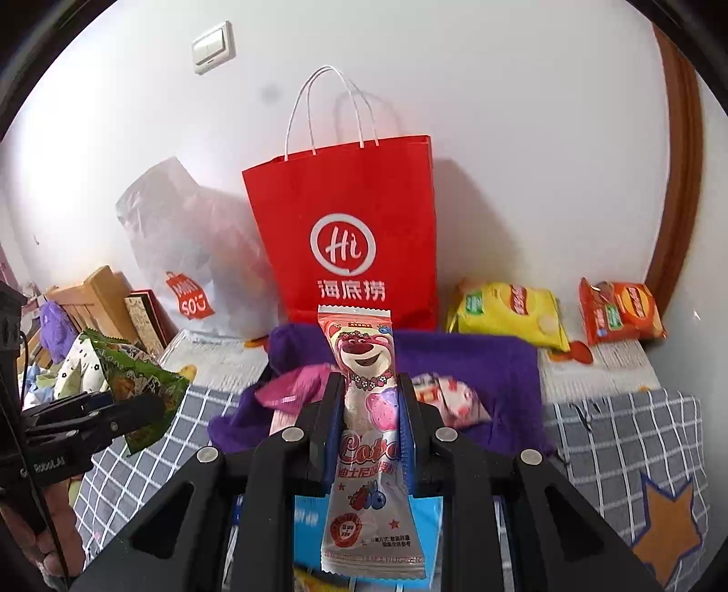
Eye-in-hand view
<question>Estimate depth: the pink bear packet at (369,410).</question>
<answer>103 mm.</answer>
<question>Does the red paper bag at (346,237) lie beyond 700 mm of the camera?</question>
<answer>No.</answer>
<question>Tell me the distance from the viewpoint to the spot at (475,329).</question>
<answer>364 mm.</answer>
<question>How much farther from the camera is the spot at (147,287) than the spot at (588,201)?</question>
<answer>343 mm.</answer>
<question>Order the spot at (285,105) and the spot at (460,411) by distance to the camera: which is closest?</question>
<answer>The spot at (460,411).</answer>
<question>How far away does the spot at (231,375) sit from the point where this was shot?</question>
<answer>390 mm.</answer>
